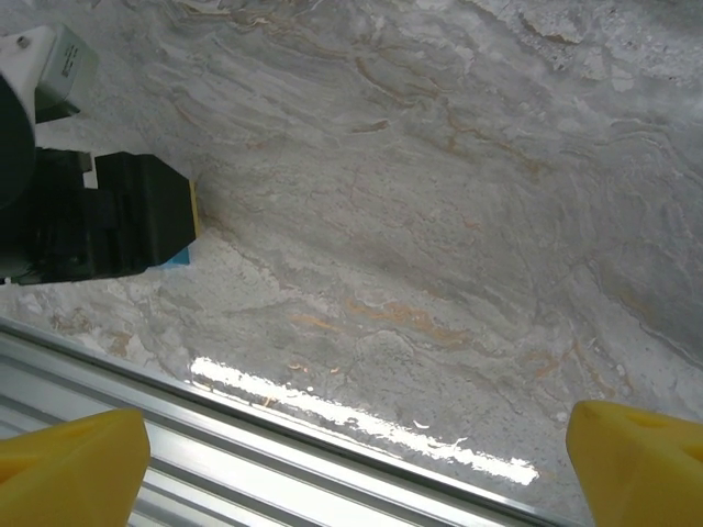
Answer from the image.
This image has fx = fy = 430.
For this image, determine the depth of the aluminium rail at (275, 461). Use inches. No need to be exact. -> About 11 in from the camera.
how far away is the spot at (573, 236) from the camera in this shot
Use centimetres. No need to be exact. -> Roughly 25 cm.
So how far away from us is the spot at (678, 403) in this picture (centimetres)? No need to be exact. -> It's roughly 23 cm from the lens.
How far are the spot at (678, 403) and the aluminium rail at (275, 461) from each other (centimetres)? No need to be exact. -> Approximately 24 cm.
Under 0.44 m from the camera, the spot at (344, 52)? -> yes
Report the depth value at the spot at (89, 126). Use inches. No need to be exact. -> Close to 13 in.
